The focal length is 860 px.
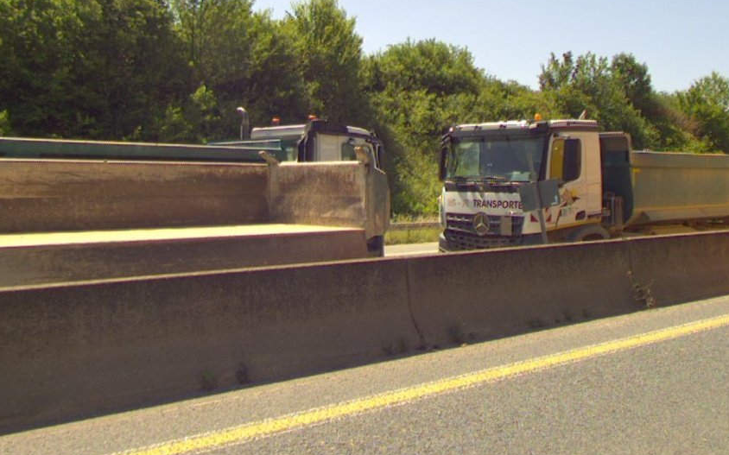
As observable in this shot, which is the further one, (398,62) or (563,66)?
(563,66)

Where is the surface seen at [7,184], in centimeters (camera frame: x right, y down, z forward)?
(-496, -58, 1161)

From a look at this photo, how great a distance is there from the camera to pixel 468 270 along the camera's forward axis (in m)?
8.51

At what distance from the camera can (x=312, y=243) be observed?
12303mm

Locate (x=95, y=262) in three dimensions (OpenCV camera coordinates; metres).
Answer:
(-3.17, 0.39, 9.94)

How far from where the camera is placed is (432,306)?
8.11 metres

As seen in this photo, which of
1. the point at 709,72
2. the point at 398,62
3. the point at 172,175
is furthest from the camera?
the point at 709,72

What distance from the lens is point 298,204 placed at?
564 inches

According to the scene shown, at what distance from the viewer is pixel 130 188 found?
12.9m

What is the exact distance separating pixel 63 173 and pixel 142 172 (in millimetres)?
1283

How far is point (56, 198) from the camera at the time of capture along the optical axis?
12.2 m

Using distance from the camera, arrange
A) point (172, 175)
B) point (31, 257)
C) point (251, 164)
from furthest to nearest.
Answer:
1. point (251, 164)
2. point (172, 175)
3. point (31, 257)

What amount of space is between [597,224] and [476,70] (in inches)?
1736

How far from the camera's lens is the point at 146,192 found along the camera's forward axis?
1316 centimetres

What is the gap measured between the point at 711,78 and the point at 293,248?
68.9 m

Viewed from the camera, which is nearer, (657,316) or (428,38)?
(657,316)

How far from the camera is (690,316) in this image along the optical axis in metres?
9.73

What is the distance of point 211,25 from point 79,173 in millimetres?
25182

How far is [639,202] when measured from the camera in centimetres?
1622

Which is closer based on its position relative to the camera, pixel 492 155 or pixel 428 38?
pixel 492 155

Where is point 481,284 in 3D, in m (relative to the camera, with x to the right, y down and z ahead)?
(1.15, 0.54, 8.68)

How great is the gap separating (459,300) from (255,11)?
36.9 metres

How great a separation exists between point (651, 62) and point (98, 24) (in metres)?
48.2
